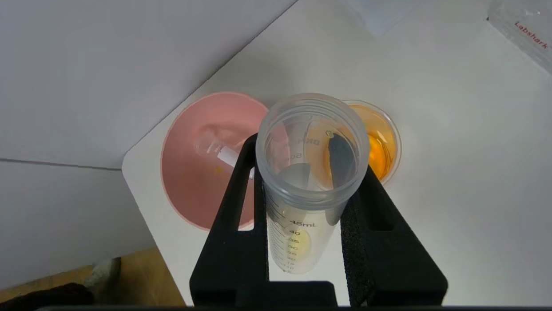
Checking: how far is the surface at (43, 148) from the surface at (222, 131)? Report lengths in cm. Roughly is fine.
21 cm

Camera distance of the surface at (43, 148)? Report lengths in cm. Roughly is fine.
33 cm

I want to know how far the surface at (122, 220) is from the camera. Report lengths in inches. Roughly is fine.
25 in

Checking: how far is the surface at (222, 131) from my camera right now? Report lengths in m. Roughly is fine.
0.36 m

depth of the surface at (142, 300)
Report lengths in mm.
1279 mm

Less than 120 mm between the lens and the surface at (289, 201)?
yes

